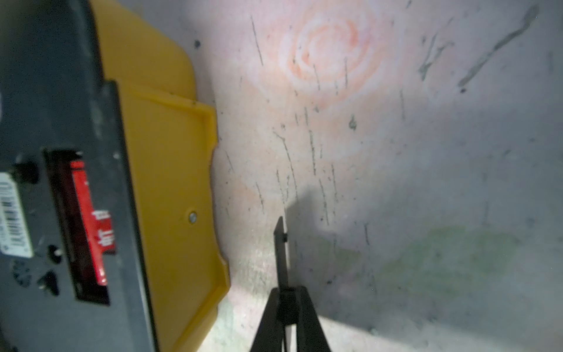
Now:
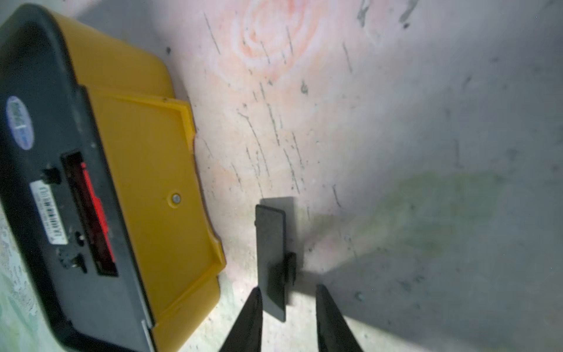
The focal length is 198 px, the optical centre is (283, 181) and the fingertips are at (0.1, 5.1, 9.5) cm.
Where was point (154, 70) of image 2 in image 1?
[181, 65]
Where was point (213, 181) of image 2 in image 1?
[230, 198]
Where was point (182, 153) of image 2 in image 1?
[201, 164]
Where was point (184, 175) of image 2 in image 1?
[201, 189]
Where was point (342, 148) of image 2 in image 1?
[380, 189]
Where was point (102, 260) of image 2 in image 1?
[83, 282]
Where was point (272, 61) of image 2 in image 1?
[322, 88]
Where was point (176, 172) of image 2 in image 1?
[197, 187]
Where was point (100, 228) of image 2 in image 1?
[86, 242]
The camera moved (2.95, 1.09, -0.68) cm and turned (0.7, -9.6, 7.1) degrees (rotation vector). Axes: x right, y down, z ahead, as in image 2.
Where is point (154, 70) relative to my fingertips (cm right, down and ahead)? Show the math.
In image 1: (181, 65)
Lens distortion: small
Corrected for the turn = (181, 65) rotated by (-0.7, 9.6, -7.1) degrees = (208, 87)
Shift in x = 208 - 154 = 54 px
Pixels from centre = 208 - 283 = -75 px
Depth = (focal length * move right - pixels from centre * move ahead) / shift = (198 * 2.95 - (-75) * (-0.68)) / 54 = (584.1 - 51) / 54 = 533.1 / 54 = 9.9 cm
Right of the camera ~ -6.5 cm
Down from the camera ~ -5.2 cm
Offset = (right, down, depth) - fingertips = (-6.5, -5.2, 9.9) - (0.1, 5.1, 9.5) = (-6.6, -10.3, 0.4) cm
Would the fingertips close on that exact spot? no
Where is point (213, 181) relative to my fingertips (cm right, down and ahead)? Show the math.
In image 1: (230, 198)
Lens distortion: small
Corrected for the turn = (230, 198) rotated by (-0.7, 9.6, -7.1) degrees = (267, 204)
Shift in x = 267 - 213 = 54 px
Pixels from centre = 267 - 283 = -16 px
Depth = (focal length * move right - pixels from centre * move ahead) / shift = (198 * 2.95 - (-16) * (-0.68)) / 54 = (584.1 - 10.88) / 54 = 573.22 / 54 = 10.6 cm
Right of the camera = (x - centre x) * depth / focal length = (213 - 283) * 10.6 / 198 = -3.7 cm
Down from the camera = (y - centre y) * depth / focal length = (181 - 181) * 10.6 / 198 = 0.0 cm
Offset = (right, down, depth) - fingertips = (-3.7, 0.0, 10.6) - (0.1, 5.1, 9.5) = (-3.8, -5.1, 1.1) cm
Would the fingertips close on that exact spot? no
